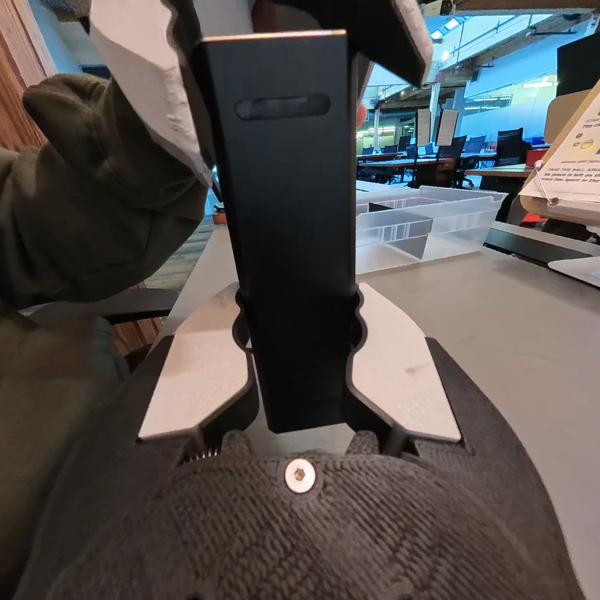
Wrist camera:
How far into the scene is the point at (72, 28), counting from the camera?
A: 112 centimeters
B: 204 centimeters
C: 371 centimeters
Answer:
C: 371 centimeters
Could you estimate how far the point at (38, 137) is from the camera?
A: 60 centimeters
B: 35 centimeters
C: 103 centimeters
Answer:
A: 60 centimeters
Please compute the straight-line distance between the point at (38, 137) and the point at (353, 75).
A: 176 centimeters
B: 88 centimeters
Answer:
B: 88 centimeters
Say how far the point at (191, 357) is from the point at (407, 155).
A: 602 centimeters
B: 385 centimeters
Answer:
A: 602 centimeters
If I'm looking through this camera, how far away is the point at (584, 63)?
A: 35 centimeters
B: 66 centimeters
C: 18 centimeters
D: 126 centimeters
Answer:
D: 126 centimeters
